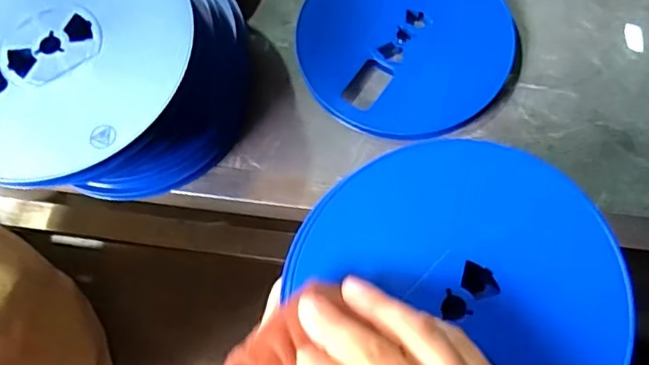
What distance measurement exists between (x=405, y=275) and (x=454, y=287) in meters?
0.026

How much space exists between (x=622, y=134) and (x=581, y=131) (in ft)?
0.106

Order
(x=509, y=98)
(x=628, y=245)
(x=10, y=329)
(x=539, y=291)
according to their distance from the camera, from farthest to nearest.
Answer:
(x=10, y=329), (x=509, y=98), (x=628, y=245), (x=539, y=291)

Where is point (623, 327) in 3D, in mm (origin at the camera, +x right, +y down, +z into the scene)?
(151, 73, 279)

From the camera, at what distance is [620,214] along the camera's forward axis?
1.323ft

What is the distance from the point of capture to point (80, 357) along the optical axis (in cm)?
72.6

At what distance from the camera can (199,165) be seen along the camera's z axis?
427mm

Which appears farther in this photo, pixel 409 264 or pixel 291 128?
pixel 291 128

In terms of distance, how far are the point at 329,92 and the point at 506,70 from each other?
13.9 centimetres

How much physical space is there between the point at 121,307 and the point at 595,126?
0.733 meters

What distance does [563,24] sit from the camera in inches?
17.91

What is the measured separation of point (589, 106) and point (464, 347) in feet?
0.853

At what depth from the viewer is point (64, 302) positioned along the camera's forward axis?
68.1cm

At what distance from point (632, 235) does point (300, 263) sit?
249 millimetres

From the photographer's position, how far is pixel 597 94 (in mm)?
432

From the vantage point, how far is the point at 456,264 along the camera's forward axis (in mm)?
299

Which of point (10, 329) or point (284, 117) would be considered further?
point (10, 329)

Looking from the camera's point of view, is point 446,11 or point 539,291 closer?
point 539,291

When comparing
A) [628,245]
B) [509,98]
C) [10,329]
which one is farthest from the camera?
[10,329]

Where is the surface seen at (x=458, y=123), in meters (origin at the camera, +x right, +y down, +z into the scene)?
(0.103, -0.046, 0.431)

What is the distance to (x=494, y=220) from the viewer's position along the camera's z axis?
11.66 inches

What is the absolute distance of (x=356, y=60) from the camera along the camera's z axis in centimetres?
45.0

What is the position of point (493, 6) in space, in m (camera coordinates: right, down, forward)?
(0.138, -0.144, 0.453)
